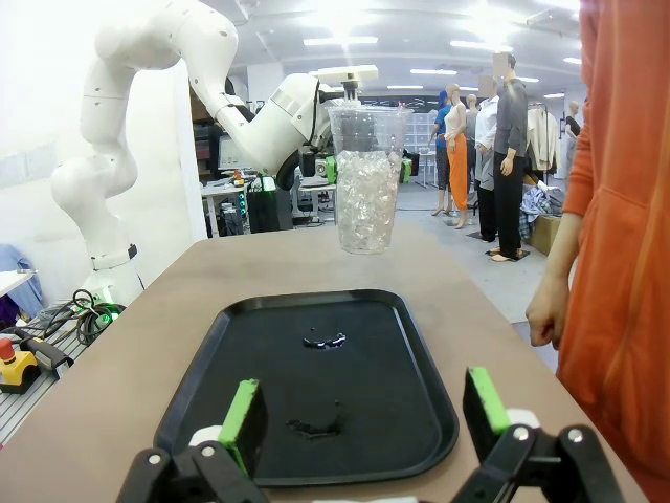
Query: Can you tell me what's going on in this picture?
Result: A white robot arm holds a clear plastic cup of ice-like pieces above a table with a wet black tray, while someone in orange stands to the right and mannequins stand in the background.
Query: Tell me if the cup near column 367, row 178 is nearer to the camera than 20 cm. Answer yes or no.
Result: No.
Query: hey which is further back, pixel column 91, row 242 or the tray near column 209, row 356
Result: That's pixel column 91, row 242.
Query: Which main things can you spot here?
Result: Robot arm, clear cup, black tray, table, mannequins, person
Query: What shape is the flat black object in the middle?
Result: It is a rectangle with rounded corners and a raised rim.
Query: what depth is pixel column 507, row 174 at
(in centimeters)
Result: 284.5 cm from the camera.
